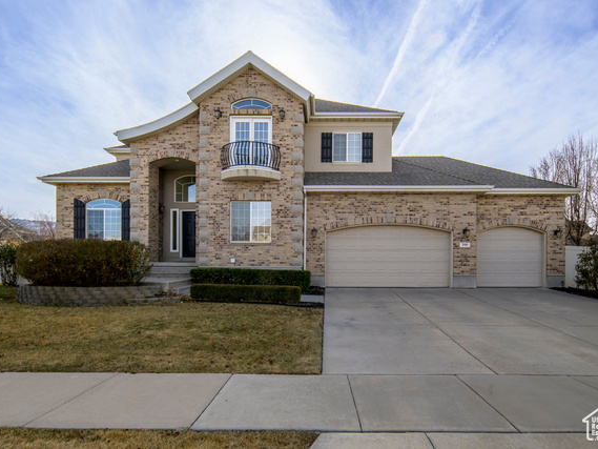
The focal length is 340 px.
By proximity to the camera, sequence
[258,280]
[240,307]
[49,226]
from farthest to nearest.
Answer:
[49,226] → [258,280] → [240,307]

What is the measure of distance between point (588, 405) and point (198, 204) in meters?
11.8

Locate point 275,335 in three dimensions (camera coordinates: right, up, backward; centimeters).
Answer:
(-45, -215, -655)

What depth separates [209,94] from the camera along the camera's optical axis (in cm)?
1284

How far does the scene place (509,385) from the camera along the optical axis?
14.7ft

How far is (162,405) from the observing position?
12.4 ft

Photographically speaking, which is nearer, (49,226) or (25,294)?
(25,294)

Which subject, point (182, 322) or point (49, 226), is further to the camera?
point (49, 226)

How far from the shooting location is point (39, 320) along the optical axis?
24.3 ft

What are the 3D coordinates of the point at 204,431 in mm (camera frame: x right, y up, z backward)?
(-921, -2010, -3271)

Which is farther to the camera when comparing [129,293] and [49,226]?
[49,226]

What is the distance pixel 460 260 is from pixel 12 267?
1713cm

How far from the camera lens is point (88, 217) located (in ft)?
47.9

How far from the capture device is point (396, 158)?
57.7ft

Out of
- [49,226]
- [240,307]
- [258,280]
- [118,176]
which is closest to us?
[240,307]

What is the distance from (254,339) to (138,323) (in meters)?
2.81

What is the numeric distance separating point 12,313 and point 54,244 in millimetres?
2288

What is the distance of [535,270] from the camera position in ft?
45.3

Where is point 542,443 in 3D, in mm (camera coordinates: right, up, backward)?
(2260, -2028, -3230)

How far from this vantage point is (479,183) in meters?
13.1

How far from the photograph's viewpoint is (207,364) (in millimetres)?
5055

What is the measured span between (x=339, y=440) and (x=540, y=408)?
242 cm

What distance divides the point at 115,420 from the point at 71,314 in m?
5.75
